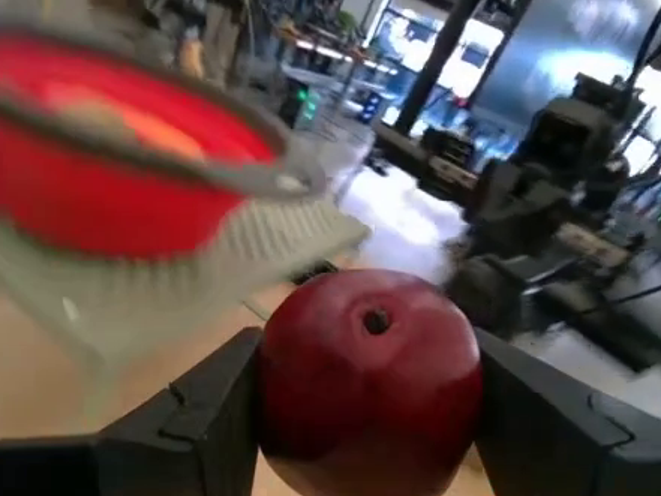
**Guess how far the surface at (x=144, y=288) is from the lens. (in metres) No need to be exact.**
It's 0.24 metres away.

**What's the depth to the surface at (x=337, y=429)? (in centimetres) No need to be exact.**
Depth: 8 centimetres.

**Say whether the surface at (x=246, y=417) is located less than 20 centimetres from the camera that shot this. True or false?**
True

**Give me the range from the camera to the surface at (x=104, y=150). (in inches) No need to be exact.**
Approximately 7 inches.

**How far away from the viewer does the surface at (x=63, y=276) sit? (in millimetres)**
I'd estimate 227 millimetres.

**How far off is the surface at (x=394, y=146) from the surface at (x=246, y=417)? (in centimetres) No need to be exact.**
Roughly 105 centimetres in a straight line.

